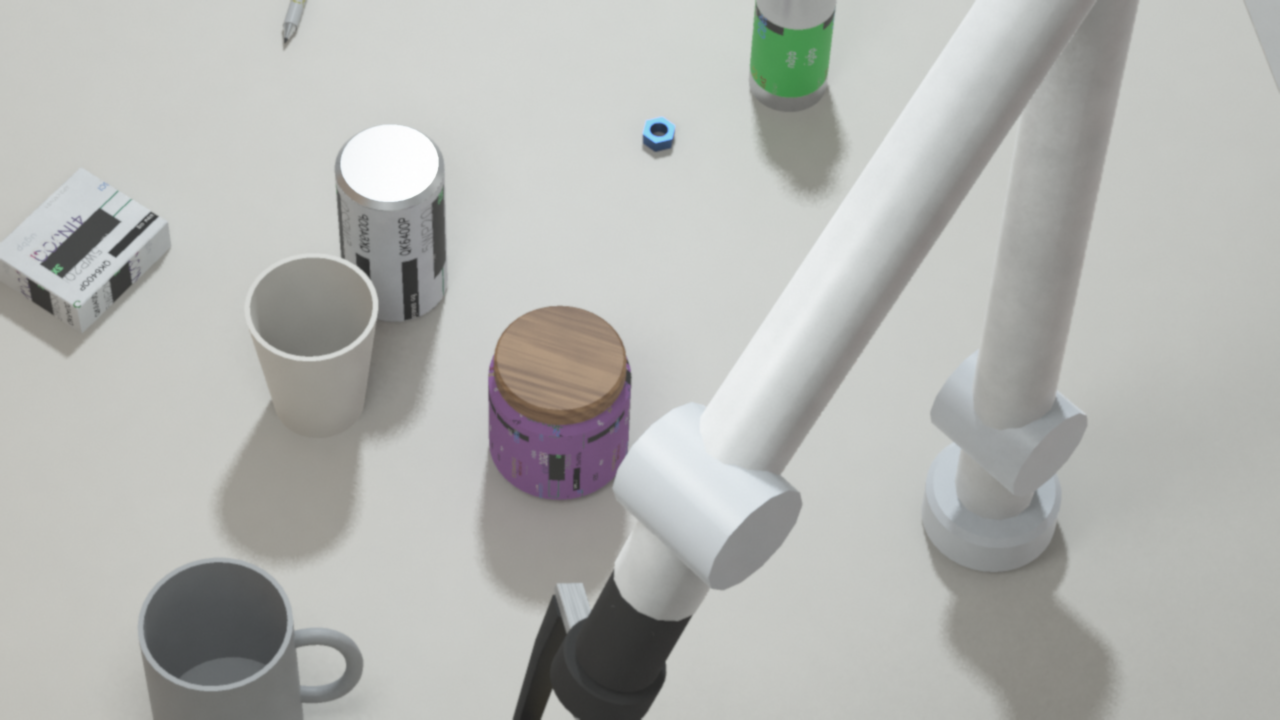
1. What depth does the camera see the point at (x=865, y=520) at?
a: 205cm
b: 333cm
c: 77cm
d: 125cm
a
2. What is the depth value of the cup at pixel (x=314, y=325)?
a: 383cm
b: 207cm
b
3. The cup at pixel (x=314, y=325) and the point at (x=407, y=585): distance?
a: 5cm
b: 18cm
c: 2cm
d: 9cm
b
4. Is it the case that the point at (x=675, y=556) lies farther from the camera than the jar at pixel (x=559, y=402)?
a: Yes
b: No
b
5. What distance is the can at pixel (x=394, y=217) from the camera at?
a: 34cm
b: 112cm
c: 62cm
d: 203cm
d
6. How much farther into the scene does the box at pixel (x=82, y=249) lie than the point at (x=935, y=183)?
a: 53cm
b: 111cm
a
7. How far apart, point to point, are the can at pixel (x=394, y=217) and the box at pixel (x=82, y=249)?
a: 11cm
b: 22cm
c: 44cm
b
